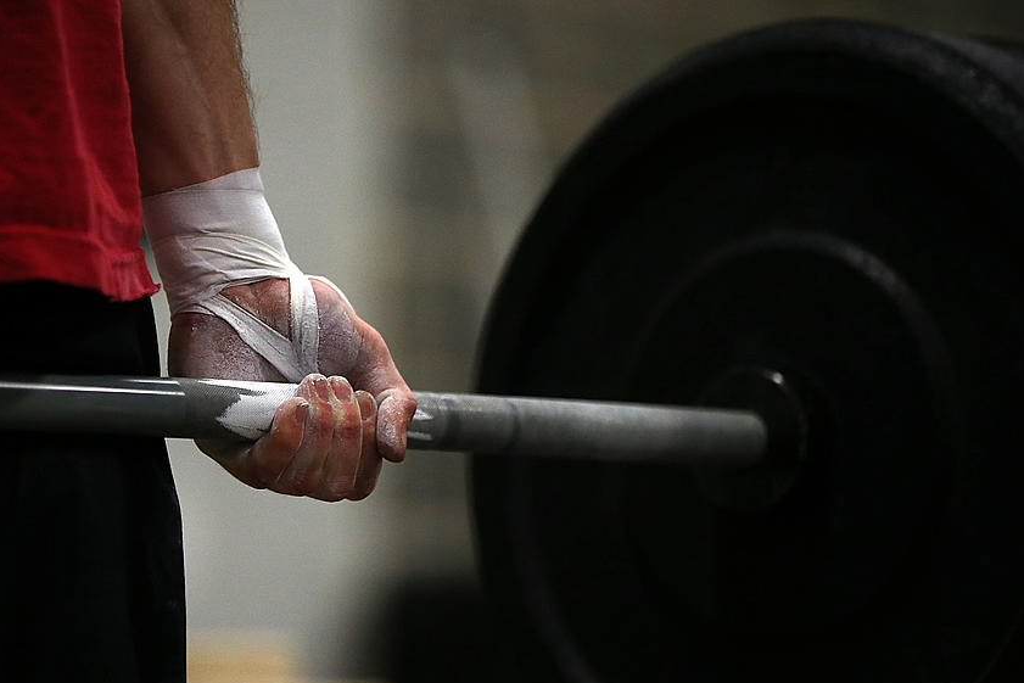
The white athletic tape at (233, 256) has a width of 0.07 m.
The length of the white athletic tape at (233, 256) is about 0.11 m.
